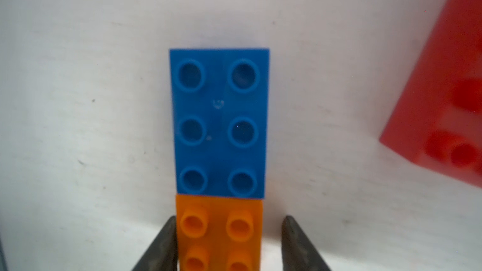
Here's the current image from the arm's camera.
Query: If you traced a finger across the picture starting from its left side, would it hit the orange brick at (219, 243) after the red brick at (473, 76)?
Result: No
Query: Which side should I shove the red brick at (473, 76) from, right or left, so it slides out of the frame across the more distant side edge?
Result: Right
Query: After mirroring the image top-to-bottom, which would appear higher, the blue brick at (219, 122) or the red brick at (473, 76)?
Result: The blue brick
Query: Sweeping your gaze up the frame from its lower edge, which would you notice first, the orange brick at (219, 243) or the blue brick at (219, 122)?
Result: The orange brick
